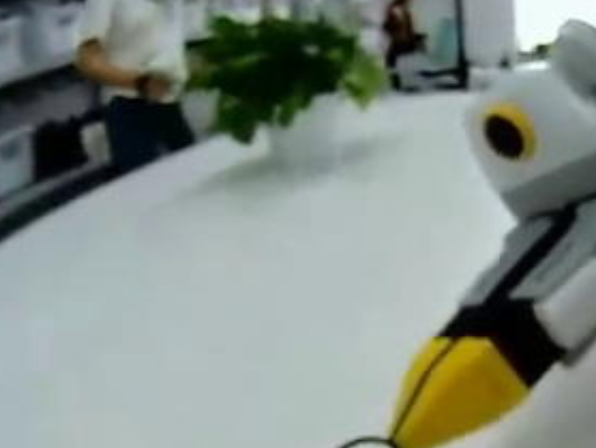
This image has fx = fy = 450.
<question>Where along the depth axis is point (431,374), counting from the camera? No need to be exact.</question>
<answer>14 cm</answer>
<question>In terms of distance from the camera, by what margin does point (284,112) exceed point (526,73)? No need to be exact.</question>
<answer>59 cm</answer>
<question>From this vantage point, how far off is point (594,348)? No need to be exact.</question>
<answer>26 cm</answer>
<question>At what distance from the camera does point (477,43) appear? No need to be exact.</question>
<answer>462 cm</answer>
